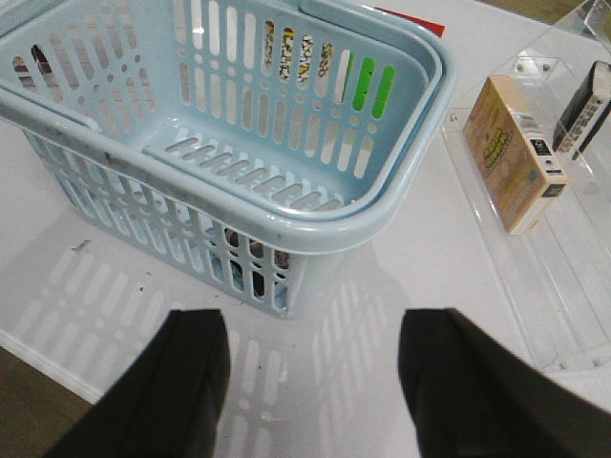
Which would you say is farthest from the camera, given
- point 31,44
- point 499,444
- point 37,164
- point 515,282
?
point 37,164

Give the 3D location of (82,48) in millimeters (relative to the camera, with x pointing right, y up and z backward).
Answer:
(-187, 144, -403)

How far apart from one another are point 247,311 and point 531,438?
1.166ft

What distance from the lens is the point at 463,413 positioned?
79 mm

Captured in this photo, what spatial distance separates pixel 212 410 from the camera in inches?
3.76

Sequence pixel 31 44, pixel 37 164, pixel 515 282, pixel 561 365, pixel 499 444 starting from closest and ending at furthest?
1. pixel 499 444
2. pixel 31 44
3. pixel 561 365
4. pixel 515 282
5. pixel 37 164

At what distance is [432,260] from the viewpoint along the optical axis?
46.4cm

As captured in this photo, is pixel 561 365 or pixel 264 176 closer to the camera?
pixel 561 365

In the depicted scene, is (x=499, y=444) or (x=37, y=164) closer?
(x=499, y=444)

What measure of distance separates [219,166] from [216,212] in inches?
10.04

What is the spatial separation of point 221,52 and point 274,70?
5.9cm

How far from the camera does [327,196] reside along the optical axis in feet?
1.617

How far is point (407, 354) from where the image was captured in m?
0.105

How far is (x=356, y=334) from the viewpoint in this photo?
41.0 centimetres

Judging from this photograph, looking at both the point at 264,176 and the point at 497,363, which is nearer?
the point at 497,363

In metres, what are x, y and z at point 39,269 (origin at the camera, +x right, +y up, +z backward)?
(-0.232, -0.046, -0.418)

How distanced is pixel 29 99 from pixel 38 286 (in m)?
0.190

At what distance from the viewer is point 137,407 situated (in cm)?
7.9

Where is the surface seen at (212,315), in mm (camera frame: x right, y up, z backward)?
(-21, -22, -108)

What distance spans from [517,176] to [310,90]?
218 mm

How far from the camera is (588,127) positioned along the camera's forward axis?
0.428m

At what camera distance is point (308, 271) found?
0.317 meters

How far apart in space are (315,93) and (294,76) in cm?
2.5
